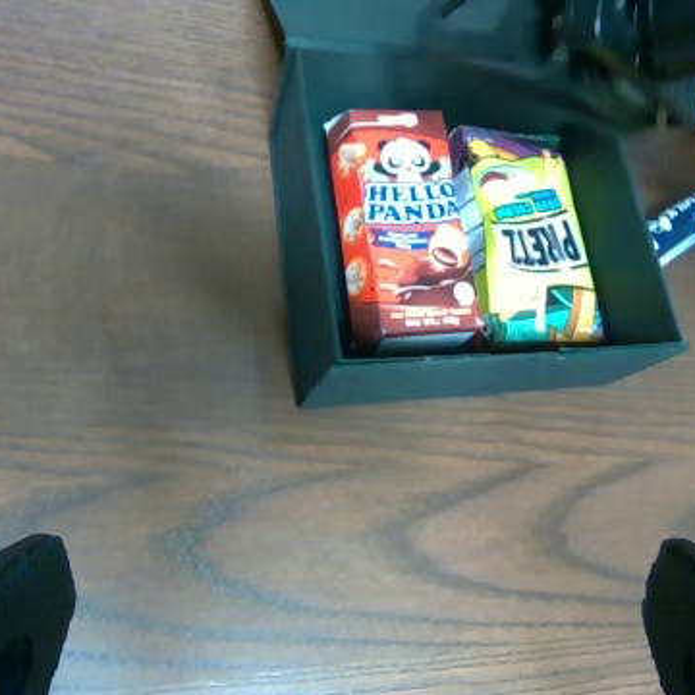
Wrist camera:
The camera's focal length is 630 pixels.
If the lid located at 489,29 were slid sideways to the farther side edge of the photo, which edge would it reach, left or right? left
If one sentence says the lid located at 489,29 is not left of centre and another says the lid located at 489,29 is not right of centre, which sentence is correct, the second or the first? the first
